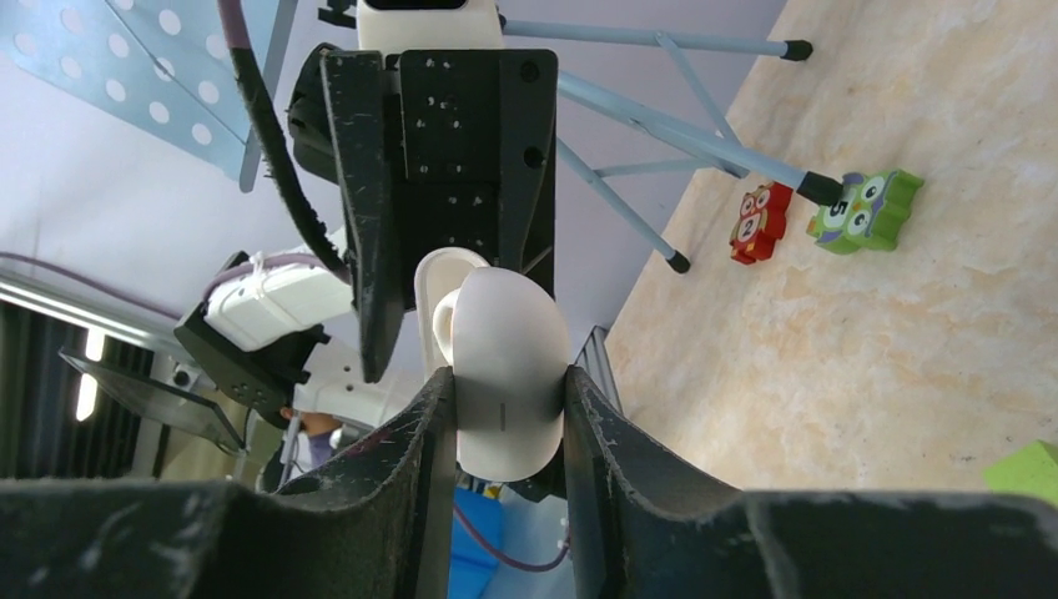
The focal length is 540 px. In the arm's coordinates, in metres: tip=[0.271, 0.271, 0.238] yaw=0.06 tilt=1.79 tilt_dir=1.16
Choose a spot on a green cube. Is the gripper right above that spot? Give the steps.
Green cube: pixel (1023, 474)
Spot straight below the gripper: (514, 377)
Offset right in the image ≈ 0.029 m
Offset up in the image ≈ 0.033 m (measured in the arm's xy plane; from this camera angle, the point appears below the landing spot)
Image right, in the arm's axes = (cos(yaw), sin(yaw)) = (cos(0.06), sin(0.06)) = (0.998, 0.060)
Image up, in the arm's axes = (-sin(yaw), cos(yaw)) = (-0.060, 0.998)
Move = offset right × image right + offset up × image up = 0.029 × (0.998, 0.060) + 0.033 × (-0.060, 0.998) = (0.027, 0.035) m
Goal = tip + move = (0.271, 0.271) + (0.027, 0.035) = (0.298, 0.306) m
Length of the move = √(0.027² + 0.035²) = 0.044 m
Lined up (within 0.02 m)? 0.044 ≥ 0.02, so no
